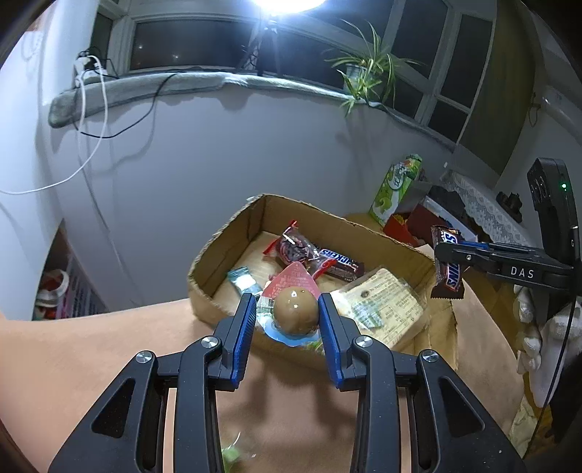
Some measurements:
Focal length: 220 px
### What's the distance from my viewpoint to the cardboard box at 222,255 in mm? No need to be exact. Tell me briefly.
From the lens, the cardboard box at 222,255 is about 225 millimeters away.

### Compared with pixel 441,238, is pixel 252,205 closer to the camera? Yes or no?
No

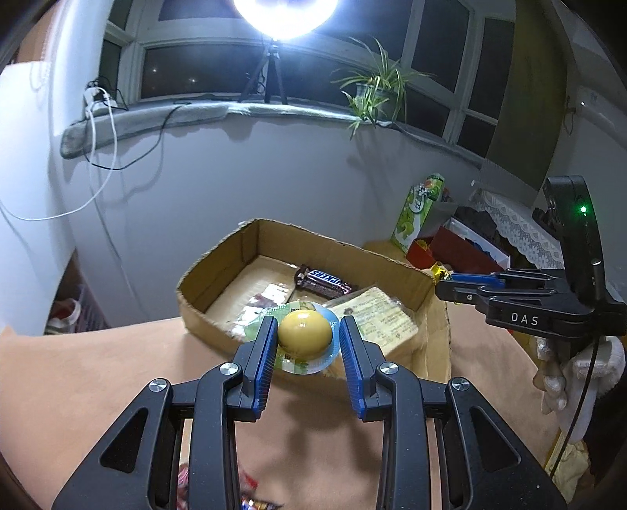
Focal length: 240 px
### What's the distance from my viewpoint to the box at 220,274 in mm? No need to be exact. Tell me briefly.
From the lens, the box at 220,274 is about 269 millimeters away.

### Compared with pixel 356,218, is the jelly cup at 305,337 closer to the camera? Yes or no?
Yes

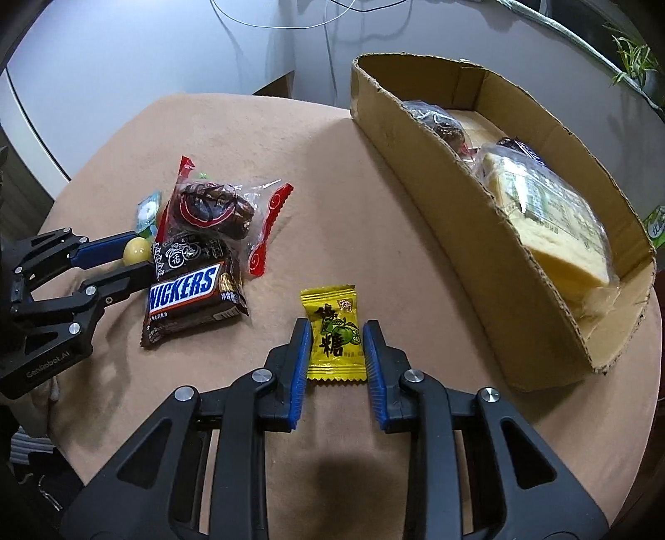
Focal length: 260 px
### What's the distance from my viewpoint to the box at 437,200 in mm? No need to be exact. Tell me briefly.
From the lens, the box at 437,200 is about 127 millimeters away.

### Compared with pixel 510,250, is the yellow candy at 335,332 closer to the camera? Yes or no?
No

